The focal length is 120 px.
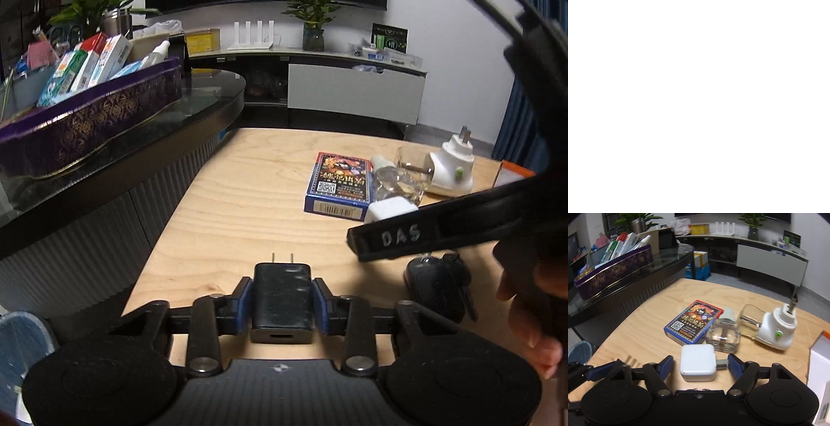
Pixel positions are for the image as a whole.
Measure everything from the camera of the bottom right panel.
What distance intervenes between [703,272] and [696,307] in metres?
0.989

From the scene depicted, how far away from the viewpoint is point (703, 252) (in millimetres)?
1024

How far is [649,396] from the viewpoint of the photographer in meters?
0.050

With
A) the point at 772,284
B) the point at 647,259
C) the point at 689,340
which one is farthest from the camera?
the point at 772,284

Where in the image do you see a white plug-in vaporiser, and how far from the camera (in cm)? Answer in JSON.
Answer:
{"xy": [777, 331], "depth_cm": 13.8}

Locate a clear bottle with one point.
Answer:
[723, 339]

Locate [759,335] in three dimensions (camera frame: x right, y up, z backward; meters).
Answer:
(0.085, -0.011, -0.158)

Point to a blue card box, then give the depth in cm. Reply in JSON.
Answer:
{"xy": [692, 322], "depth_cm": 18.6}

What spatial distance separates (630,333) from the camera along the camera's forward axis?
0.668 ft

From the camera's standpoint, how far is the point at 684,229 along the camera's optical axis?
1014 mm

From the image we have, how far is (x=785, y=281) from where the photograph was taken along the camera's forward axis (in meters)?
1.098

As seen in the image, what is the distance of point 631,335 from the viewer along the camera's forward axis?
201mm

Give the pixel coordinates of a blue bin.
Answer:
(579, 354)

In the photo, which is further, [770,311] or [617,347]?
[770,311]

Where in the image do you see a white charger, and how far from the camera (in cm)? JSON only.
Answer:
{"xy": [697, 362], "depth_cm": 13.2}

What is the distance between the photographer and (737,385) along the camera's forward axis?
0.206 ft

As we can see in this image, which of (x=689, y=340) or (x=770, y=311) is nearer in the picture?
(x=689, y=340)

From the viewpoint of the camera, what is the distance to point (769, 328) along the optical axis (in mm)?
147

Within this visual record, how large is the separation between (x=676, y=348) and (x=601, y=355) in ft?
0.494

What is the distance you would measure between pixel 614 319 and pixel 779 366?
395 mm

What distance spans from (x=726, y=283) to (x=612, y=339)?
1.081 meters

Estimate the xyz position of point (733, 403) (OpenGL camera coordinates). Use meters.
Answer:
(0.016, -0.036, -0.049)
